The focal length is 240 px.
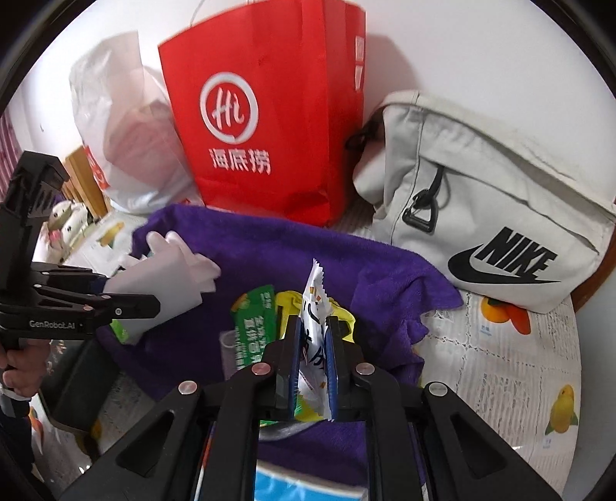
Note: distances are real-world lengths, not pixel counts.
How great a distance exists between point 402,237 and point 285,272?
0.412 feet

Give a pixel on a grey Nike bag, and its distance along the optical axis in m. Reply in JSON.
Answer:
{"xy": [493, 208], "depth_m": 0.158}

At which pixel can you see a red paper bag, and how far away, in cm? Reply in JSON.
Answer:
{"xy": [266, 112], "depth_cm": 19.4}

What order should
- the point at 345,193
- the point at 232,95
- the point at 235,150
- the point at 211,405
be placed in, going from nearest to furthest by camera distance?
the point at 211,405 → the point at 232,95 → the point at 235,150 → the point at 345,193

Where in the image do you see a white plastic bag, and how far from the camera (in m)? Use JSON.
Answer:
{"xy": [127, 139], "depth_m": 0.230}

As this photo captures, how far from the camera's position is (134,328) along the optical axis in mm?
161

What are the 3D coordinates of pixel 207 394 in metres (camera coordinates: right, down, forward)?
(-0.035, 0.044, 0.065)

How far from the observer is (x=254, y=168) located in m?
0.25

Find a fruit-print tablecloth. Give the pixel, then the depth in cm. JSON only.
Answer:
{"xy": [501, 362], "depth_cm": 17.0}

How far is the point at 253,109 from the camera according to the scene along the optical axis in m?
0.20

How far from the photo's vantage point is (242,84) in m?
0.18

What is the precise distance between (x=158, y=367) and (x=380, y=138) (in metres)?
0.33

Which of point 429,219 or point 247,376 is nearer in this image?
point 247,376

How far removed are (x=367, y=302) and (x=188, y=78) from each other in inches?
12.50

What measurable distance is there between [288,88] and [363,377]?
22.0 cm

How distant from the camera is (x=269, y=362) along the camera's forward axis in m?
0.08

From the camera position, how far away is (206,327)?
0.685 feet

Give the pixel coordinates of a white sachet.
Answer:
(316, 293)

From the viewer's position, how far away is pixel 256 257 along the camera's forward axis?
0.27 metres

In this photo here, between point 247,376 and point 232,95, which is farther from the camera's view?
point 232,95

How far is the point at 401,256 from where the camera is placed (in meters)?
0.22

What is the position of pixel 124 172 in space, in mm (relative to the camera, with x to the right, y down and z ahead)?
(-281, -134, 250)
